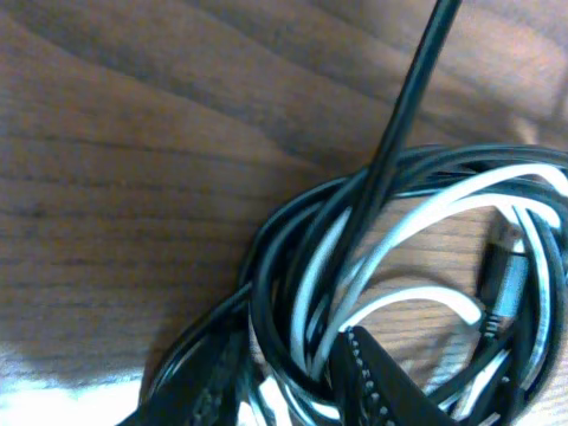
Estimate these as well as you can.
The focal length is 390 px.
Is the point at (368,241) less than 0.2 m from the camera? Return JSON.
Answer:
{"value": true}
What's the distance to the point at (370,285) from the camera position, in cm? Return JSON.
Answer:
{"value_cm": 11.3}
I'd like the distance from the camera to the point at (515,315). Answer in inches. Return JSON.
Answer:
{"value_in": 4.9}
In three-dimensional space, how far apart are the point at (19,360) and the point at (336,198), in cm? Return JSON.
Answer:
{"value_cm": 7.6}
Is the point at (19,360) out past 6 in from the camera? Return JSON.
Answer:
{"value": false}
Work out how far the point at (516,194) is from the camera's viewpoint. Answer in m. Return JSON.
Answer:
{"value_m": 0.108}
